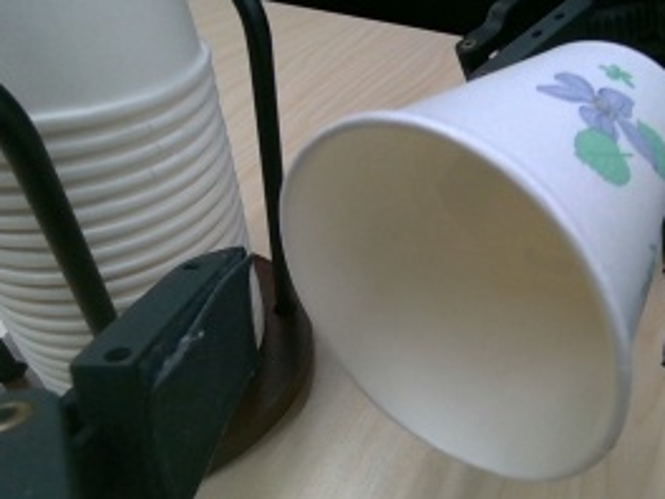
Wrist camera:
[INFO] pixel (245, 495) camera depth: 7 inches
[INFO] pixel (207, 114) camera depth: 6 inches
[INFO] pixel (119, 490) camera depth: 3 inches
[INFO] pixel (71, 286) camera depth: 5 inches
